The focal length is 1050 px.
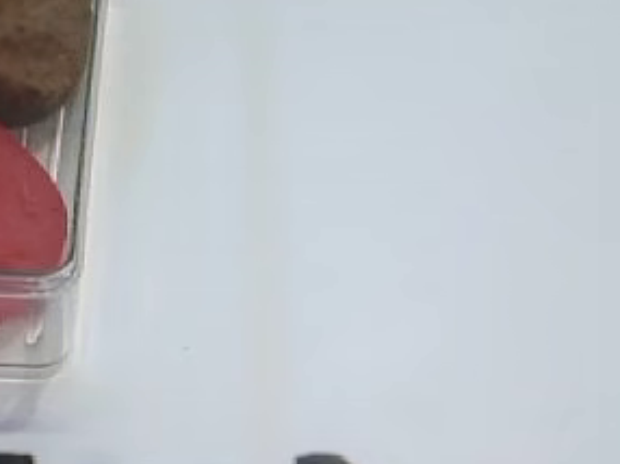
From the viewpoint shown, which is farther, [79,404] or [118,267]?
[118,267]

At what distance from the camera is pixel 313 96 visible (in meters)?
0.387

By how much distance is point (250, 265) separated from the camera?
33.5 centimetres

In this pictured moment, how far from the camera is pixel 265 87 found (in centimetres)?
38.7

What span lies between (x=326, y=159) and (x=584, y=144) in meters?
0.090

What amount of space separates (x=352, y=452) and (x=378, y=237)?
0.079 meters

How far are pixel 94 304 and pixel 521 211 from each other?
144 millimetres

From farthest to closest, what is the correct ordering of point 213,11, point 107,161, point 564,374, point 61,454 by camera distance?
1. point 213,11
2. point 107,161
3. point 564,374
4. point 61,454

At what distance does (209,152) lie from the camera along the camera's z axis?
364mm

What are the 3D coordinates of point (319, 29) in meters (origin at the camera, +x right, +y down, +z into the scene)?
(0.003, -0.076, 0.410)

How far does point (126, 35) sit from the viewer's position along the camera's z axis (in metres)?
0.397

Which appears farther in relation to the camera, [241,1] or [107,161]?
[241,1]

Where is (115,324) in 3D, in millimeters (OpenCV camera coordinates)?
(-58, 28, 314)

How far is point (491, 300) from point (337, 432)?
70 mm

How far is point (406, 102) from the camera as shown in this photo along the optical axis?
390 millimetres

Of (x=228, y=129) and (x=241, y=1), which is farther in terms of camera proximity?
(x=241, y=1)

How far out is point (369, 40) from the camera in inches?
16.13

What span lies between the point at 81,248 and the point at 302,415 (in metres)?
0.080

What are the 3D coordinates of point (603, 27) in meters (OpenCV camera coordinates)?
(0.109, -0.076, 0.429)

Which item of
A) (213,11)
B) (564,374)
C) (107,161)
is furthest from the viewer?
(213,11)

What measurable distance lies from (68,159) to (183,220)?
4.4 cm

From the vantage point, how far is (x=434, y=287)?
0.338 m

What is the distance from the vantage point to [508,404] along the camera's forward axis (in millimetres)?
314
